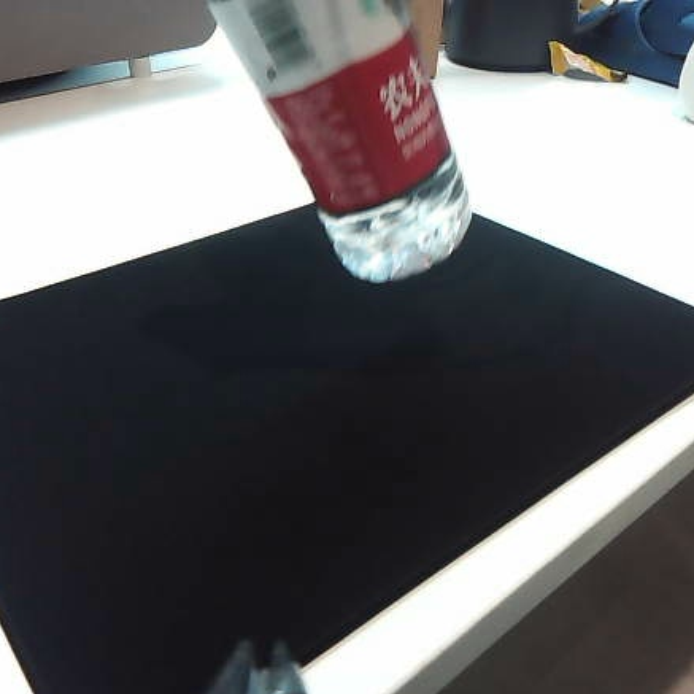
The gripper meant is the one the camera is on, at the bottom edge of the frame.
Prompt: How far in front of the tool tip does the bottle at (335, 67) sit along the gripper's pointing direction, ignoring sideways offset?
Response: approx. 20.7 centimetres

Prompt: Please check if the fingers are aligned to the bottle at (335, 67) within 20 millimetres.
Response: no

